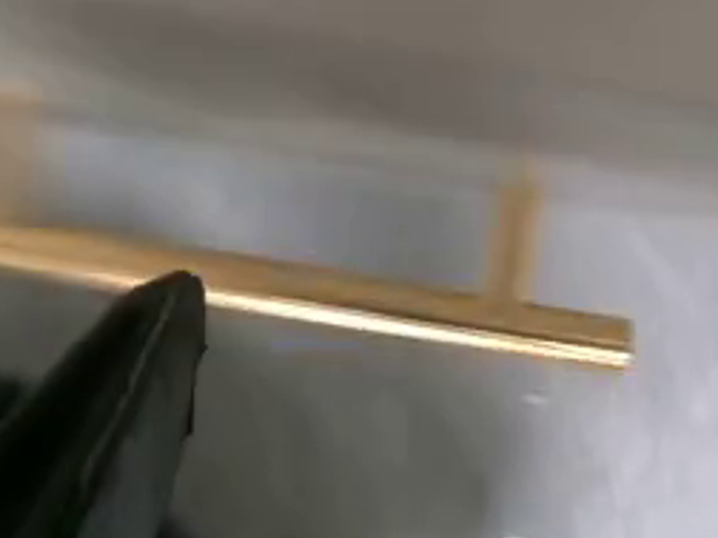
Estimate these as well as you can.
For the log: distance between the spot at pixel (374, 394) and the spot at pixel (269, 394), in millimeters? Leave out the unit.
27
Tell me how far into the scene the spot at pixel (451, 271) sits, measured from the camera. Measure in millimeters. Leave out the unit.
242
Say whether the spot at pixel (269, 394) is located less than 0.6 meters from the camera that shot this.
Yes
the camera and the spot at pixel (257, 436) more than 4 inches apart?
Yes
